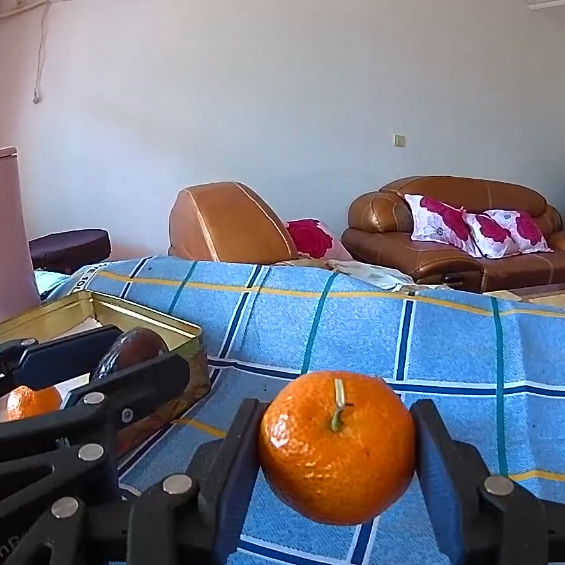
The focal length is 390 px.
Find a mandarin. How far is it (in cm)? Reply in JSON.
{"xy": [338, 446], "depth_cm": 9.2}
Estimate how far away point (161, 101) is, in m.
2.00
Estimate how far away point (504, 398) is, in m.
0.27
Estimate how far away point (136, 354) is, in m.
0.14
